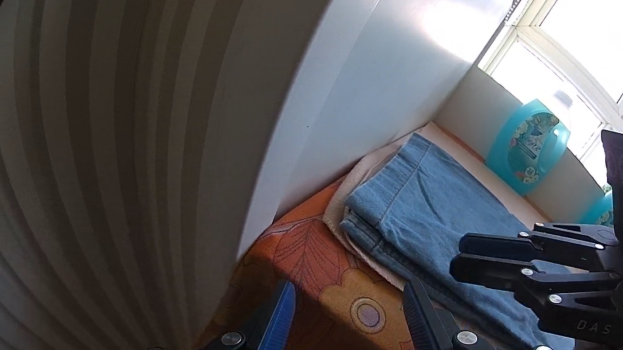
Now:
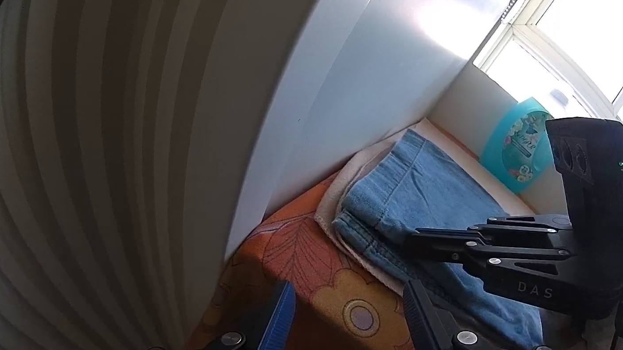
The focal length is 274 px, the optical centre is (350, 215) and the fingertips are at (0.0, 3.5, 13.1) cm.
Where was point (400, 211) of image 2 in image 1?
[405, 211]
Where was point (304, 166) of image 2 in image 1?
[313, 169]
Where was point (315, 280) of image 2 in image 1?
[323, 279]
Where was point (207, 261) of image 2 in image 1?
[219, 262]
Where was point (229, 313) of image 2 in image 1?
[239, 312]
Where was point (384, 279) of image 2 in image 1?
[391, 278]
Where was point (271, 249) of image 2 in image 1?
[281, 250]
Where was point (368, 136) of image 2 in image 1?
[375, 139]
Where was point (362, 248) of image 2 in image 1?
[369, 248]
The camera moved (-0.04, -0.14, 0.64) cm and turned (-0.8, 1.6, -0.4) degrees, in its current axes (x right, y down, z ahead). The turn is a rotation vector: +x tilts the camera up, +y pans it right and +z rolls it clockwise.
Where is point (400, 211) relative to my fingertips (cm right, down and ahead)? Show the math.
Match in image 1: (405, 211)
Lens distortion: small
Corrected for the turn = (405, 211) rotated by (0.8, -1.6, 0.4) degrees = (397, 208)
Shift in x = 397 - 400 = -3 px, too small to triangulate
Estimated depth ~ 19.7 cm
Right of the camera = (x - centre x) * depth / focal length = (400 - 350) * 19.7 / 274 = 3.6 cm
Down from the camera = (y - centre y) * depth / focal length = (211 - 215) * 19.7 / 274 = -0.3 cm
From the fingertips = (right, down, depth) - fingertips = (3.6, -0.3, 19.7) - (0.0, 3.5, 13.1) = (3.6, -3.8, 6.6) cm
Would the fingertips close on that exact spot? no
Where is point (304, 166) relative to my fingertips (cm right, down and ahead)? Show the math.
Match in image 1: (313, 169)
Lens distortion: small
Corrected for the turn = (313, 169) rotated by (0.8, -1.6, 0.4) degrees = (305, 165)
Shift in x = 305 - 304 = 1 px, too small to triangulate
Estimated depth ~ 16.8 cm
Right of the camera = (x - centre x) * depth / focal length = (304 - 350) * 16.8 / 274 = -2.8 cm
Down from the camera = (y - centre y) * depth / focal length = (166 - 215) * 16.8 / 274 = -3.0 cm
From the fingertips = (right, down, depth) - fingertips = (-2.8, -3.0, 16.8) - (0.0, 3.5, 13.1) = (-2.8, -6.5, 3.7) cm
Would the fingertips close on that exact spot? no
